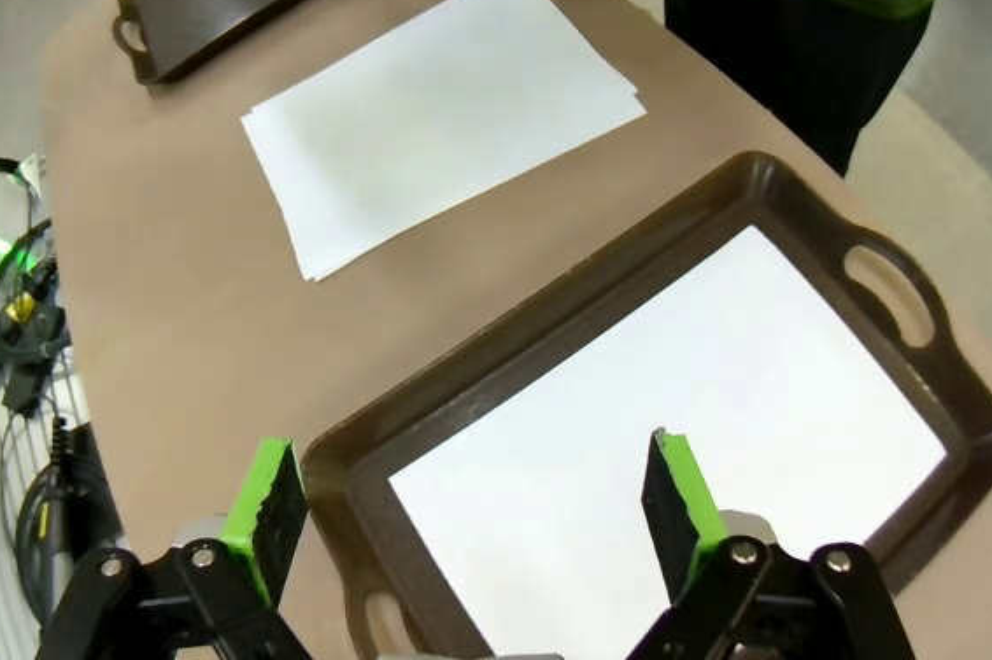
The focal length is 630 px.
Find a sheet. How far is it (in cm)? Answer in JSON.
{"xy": [488, 86], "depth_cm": 52.0}
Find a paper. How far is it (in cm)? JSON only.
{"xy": [736, 361], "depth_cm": 36.6}
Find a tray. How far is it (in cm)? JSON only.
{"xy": [374, 545], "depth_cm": 36.0}
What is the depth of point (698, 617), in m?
0.075
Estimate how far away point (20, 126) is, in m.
2.338
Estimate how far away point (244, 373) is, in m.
0.446
